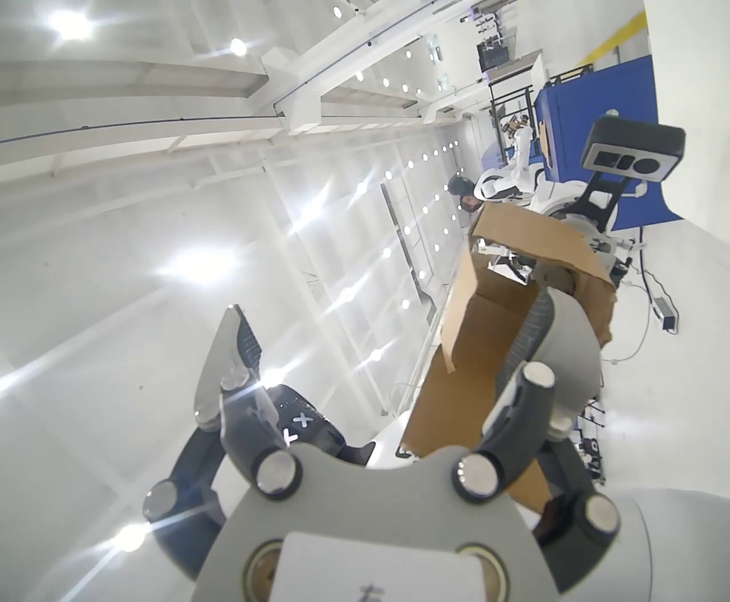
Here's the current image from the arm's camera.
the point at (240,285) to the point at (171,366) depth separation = 2.1 feet
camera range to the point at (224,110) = 12.9 feet
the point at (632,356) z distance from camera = 8.6 feet
